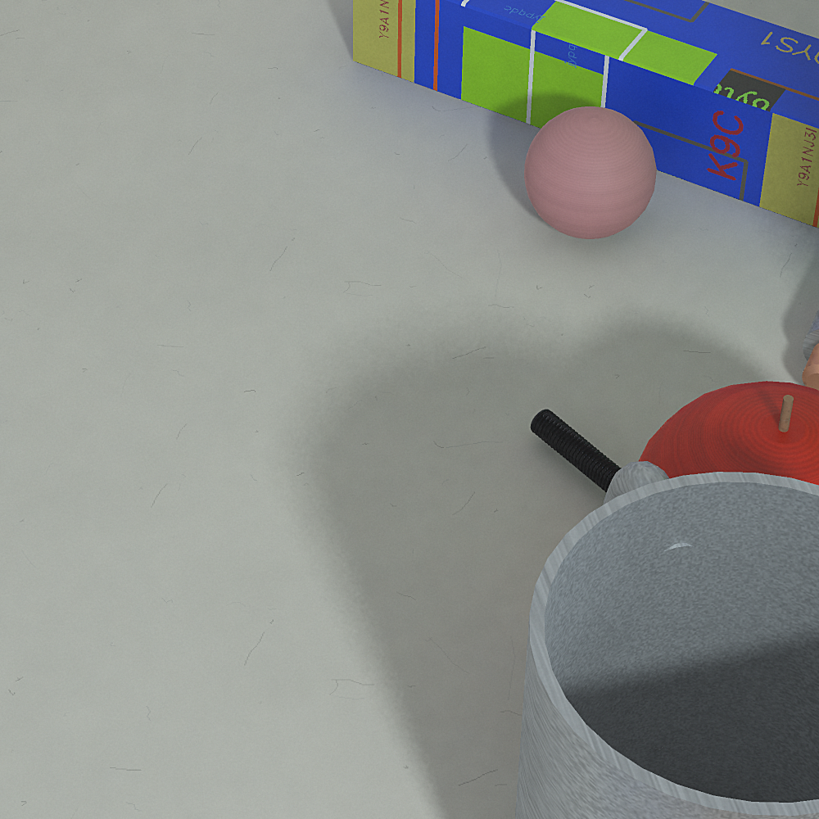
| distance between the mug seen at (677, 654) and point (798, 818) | 102 millimeters. |
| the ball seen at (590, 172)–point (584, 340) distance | 50 millimeters. |
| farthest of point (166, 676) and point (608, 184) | Point (608, 184). |
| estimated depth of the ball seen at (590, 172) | 731 millimeters. |
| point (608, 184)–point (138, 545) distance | 179 millimeters. |
